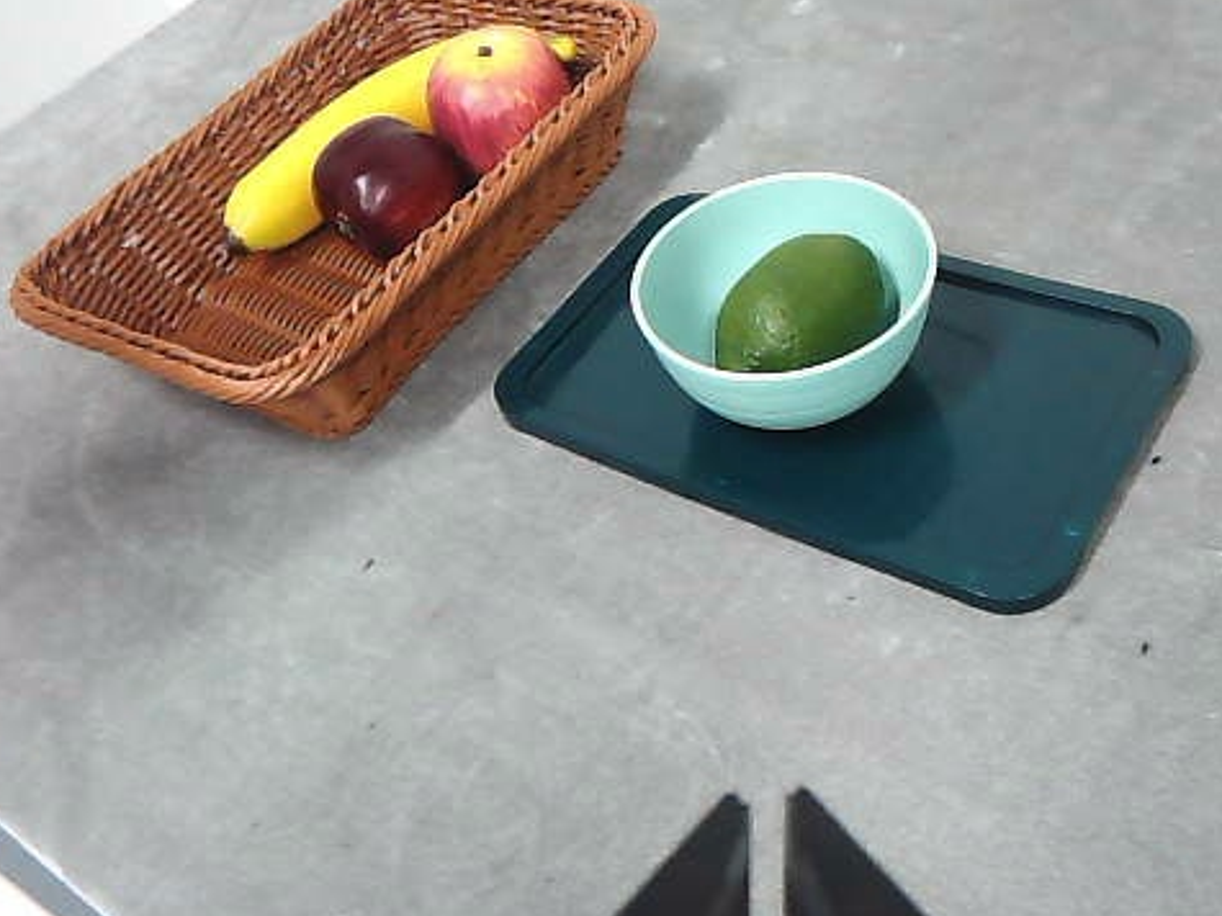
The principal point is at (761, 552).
Prompt: Give me the signed offset of the dark-green avocado from the camera along each of the axes x right, y down, z forward, in millimeters.
Response: [16, -96, 444]

Prompt: How is the banana positioned relative to the camera? Give its x, y, z in millimeters, where the axes are x right, y down, z forward.
Response: [-222, -193, 570]

Prompt: xyz of the red-orange apple relative to the camera, in millimeters, axes x right, y down, z forward.
Response: [-123, -216, 545]

